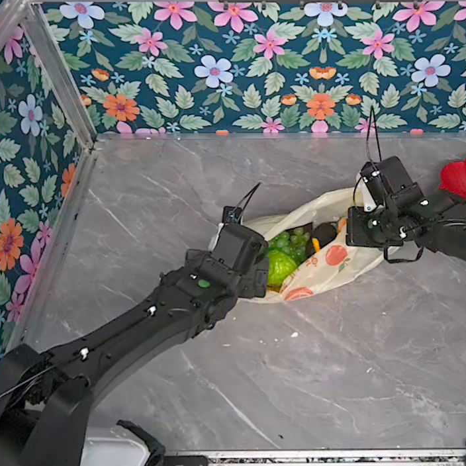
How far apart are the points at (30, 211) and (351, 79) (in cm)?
76.7
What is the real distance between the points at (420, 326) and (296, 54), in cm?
63.0
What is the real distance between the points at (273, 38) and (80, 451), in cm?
82.9
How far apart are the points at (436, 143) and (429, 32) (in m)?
0.297
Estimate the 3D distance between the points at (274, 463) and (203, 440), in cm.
12.2
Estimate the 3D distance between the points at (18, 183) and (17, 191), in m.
0.018
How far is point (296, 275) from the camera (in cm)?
87.5
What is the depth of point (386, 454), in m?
0.786
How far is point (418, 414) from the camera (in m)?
0.823
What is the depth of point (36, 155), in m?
1.051
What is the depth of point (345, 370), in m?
0.870
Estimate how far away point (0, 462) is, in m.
0.424
